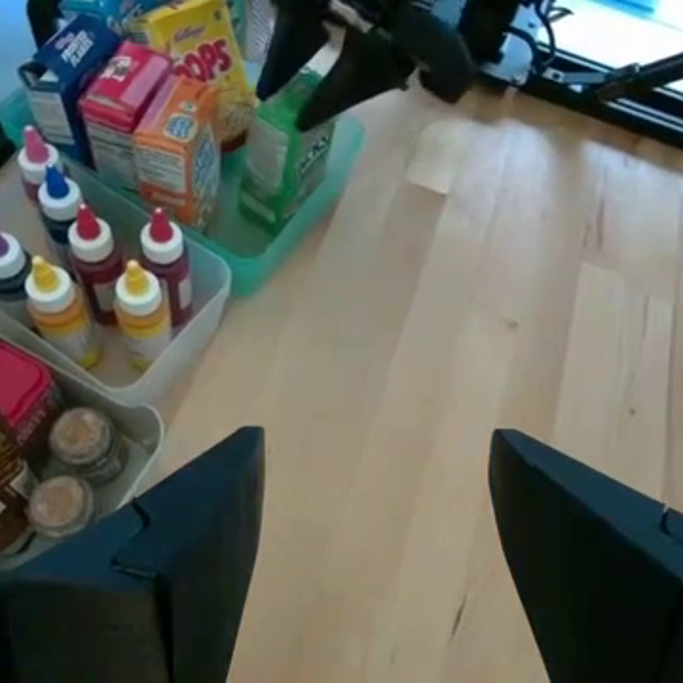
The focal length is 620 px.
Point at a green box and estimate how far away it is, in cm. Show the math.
Position in the image: (285, 152)
Endpoints: (272, 230), (303, 70)
Span in pixels = √((303 - 272)² + (230 - 70)²) = 163 px
Actual span ≈ 13.0 cm
Depth = focal length × actual span / span in pixels = 620 × 13.0 / 163 = 49.4 cm
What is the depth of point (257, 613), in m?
0.405
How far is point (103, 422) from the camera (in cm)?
38.7
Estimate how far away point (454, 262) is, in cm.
56.6
